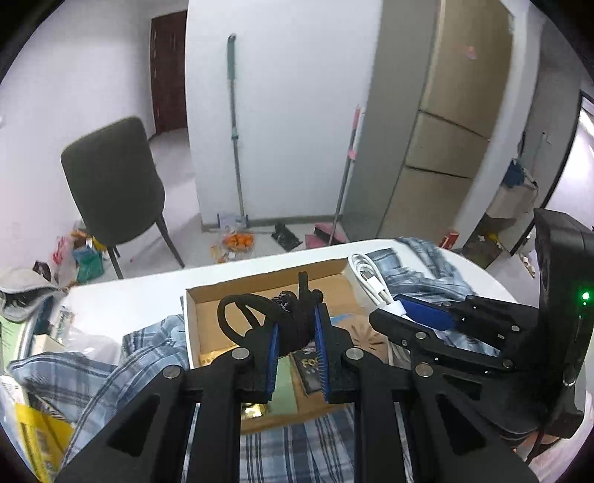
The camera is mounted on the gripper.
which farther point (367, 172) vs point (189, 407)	Point (367, 172).
